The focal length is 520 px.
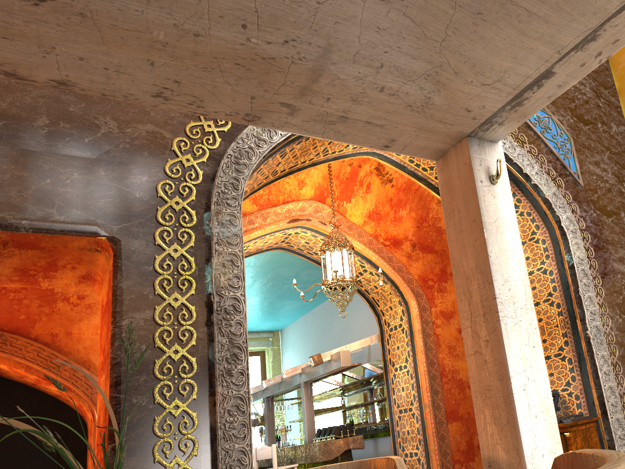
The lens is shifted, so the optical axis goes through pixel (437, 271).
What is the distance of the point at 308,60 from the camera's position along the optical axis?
67.2 inches

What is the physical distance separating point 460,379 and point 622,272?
3.30 metres

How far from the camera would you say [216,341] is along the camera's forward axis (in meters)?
3.39

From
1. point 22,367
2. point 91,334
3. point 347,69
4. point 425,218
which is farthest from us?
point 425,218

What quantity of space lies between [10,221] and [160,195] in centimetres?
82

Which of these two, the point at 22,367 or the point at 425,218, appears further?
the point at 425,218

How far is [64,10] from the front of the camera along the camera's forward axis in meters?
1.37

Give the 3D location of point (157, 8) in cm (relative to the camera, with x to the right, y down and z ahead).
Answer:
(-78, -72, 143)

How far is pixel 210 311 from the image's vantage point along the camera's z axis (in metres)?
3.52

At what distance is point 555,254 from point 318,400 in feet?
27.4

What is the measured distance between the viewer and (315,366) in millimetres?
9177

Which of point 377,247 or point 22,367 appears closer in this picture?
point 22,367

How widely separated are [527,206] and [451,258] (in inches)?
156

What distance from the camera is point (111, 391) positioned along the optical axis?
121 inches

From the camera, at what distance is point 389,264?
840 cm

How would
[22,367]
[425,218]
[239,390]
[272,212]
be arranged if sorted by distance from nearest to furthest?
[239,390], [22,367], [272,212], [425,218]

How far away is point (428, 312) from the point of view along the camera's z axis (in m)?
8.54

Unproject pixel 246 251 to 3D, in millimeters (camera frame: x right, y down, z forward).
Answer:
(-2893, -309, 7836)

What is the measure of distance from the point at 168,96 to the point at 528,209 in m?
4.81

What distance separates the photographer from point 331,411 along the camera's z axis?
11138 mm

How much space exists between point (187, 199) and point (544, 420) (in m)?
2.93

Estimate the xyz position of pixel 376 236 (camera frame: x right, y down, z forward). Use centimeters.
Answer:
(-101, -58, 844)

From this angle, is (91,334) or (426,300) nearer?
(91,334)
